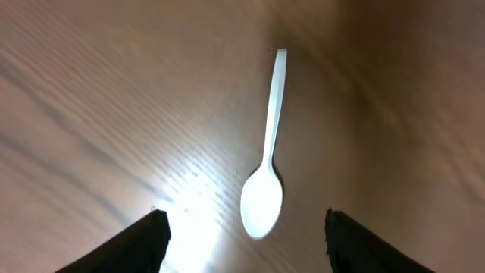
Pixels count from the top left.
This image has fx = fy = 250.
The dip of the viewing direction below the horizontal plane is 80°.
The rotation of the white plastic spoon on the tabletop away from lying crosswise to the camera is 83°.
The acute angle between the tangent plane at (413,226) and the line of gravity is 90°.
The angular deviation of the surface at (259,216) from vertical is 82°.
